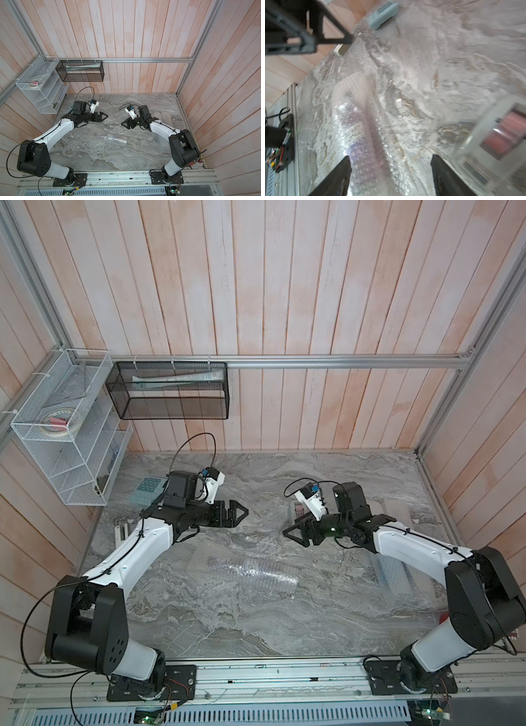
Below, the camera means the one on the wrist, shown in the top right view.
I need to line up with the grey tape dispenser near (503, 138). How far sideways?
It's 0.136 m right.
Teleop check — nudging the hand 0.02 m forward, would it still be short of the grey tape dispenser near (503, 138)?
yes
